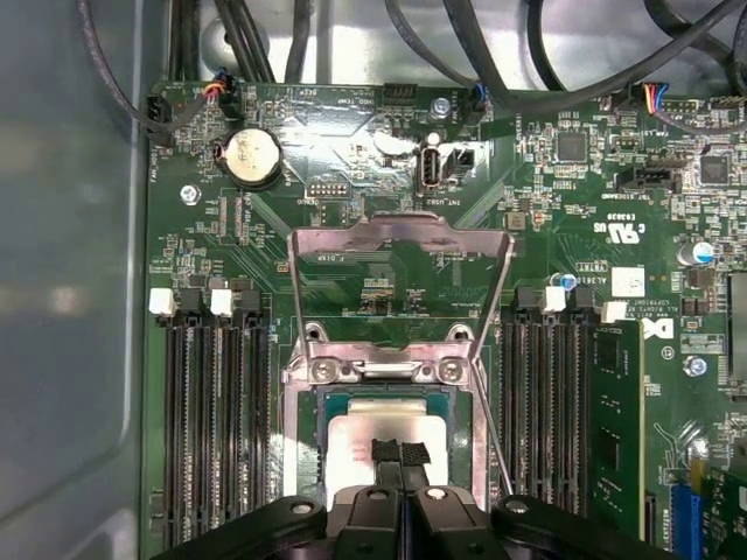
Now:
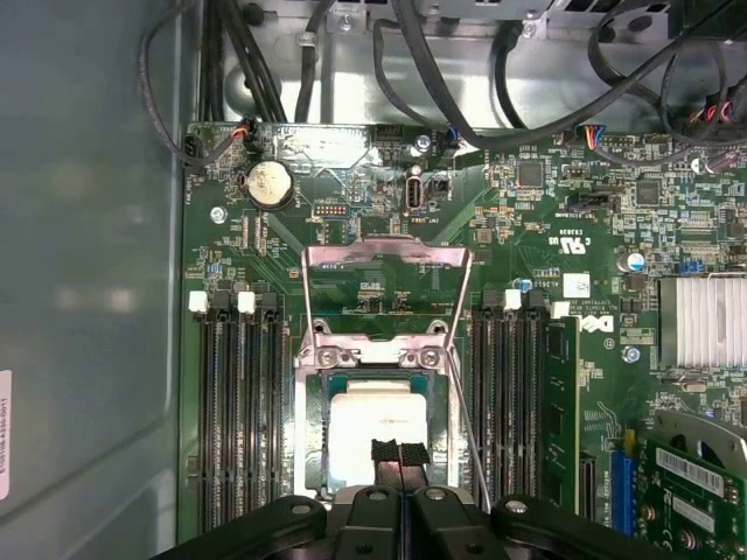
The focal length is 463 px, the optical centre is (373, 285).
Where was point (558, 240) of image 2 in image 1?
[605, 227]
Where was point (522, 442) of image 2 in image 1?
[563, 474]
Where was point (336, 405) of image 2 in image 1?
[335, 429]
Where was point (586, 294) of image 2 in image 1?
[640, 293]
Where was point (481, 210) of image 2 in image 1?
[512, 190]
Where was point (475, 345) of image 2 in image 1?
[506, 355]
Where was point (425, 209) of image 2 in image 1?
[444, 188]
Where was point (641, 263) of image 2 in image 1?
[709, 254]
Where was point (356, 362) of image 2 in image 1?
[359, 376]
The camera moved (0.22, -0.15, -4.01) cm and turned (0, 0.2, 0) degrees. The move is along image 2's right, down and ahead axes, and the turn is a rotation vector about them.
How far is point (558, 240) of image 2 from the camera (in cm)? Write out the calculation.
Same point in image 1: (605, 227)
Lens distortion: small
Without the rotation = (605, 227) rotated by (0, -0.2, 0) degrees = (603, 227)
Disparity in x = 603 - 558 = 45 px
Pixels from centre = 603 - 373 = 230 px
Depth = (focal length · move right - pixels from centre · move ahead) / disparity = (463 · 0.22 - 230 · (-4.01)) / 45 = (101.86 - (-922.3)) / 45 = 1024.16 / 45 = 22.8 cm
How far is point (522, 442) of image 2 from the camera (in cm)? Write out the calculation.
Same point in image 1: (563, 474)
Lens distortion: small
Without the rotation = (563, 474) rotated by (0, -0.2, 0) degrees = (561, 474)
Disparity in x = 561 - 522 = 39 px
Pixels from centre = 561 - 373 = 188 px
Depth = (focal length · move right - pixels from centre · move ahead) / disparity = (463 · 0.22 - 188 · (-4.01)) / 39 = (101.86 - (-753.88)) / 39 = 855.74 / 39 = 21.9 cm
